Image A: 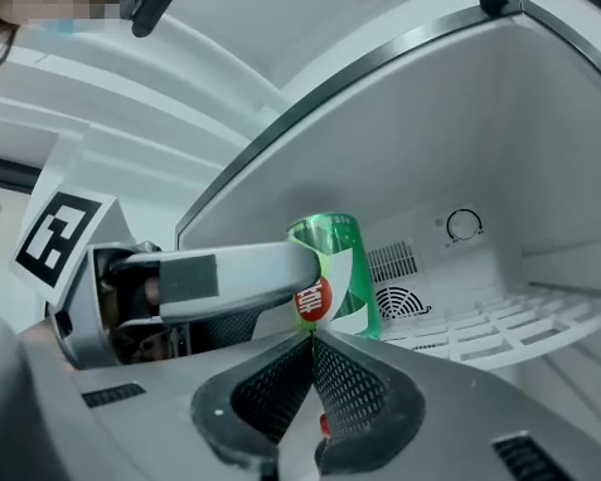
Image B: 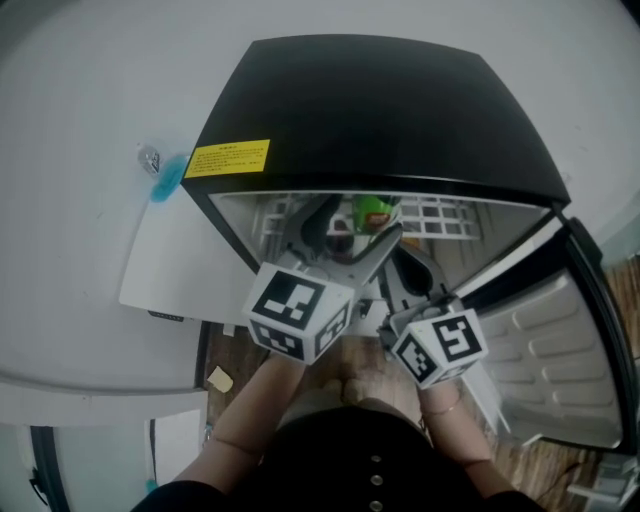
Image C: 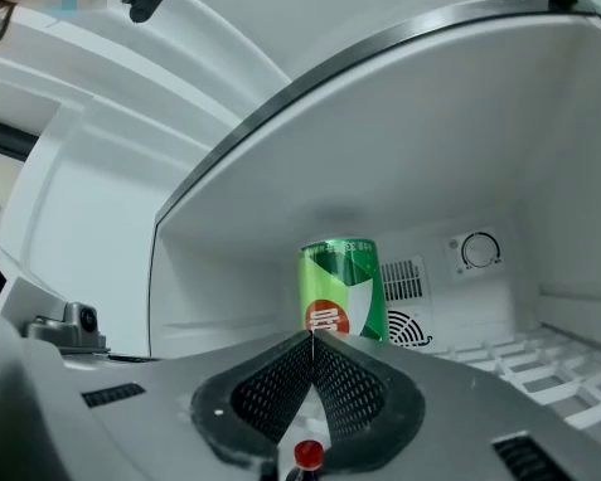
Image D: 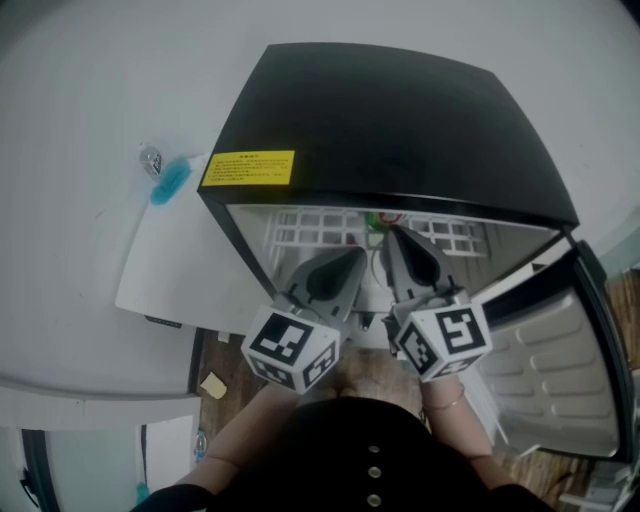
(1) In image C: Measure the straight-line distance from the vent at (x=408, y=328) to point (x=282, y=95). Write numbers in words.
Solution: Twenty-six centimetres
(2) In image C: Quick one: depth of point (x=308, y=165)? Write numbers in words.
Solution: Eleven centimetres
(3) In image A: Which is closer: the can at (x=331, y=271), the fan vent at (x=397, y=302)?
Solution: The can
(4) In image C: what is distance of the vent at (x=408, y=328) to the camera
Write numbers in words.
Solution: Twenty centimetres
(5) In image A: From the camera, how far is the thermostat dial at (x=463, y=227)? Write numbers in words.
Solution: Twenty centimetres
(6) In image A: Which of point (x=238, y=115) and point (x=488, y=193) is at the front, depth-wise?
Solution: Point (x=488, y=193)
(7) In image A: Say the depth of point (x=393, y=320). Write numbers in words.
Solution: Twenty-three centimetres
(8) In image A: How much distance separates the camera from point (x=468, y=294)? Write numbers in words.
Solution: Eighteen centimetres
